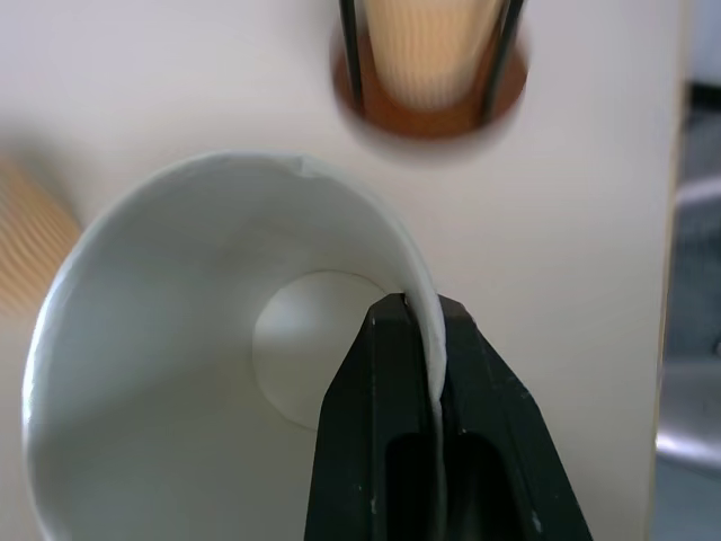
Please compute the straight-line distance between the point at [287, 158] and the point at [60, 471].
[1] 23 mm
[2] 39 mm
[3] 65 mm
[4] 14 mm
3
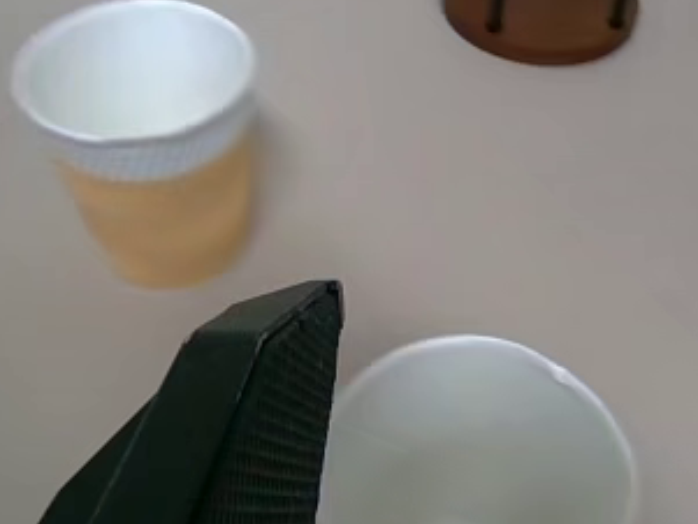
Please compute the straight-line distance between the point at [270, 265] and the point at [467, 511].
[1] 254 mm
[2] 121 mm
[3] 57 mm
2
